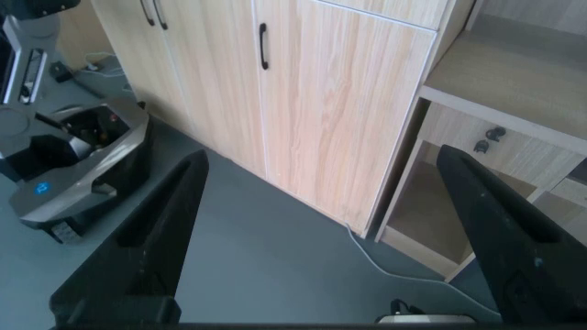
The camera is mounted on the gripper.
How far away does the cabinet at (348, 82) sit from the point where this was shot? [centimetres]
about 74 centimeters
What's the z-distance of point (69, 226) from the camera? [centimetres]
about 107 centimeters
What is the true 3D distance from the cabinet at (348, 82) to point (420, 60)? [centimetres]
about 18 centimeters
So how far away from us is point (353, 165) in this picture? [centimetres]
about 91 centimeters
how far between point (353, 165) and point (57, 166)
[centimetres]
about 107 centimeters
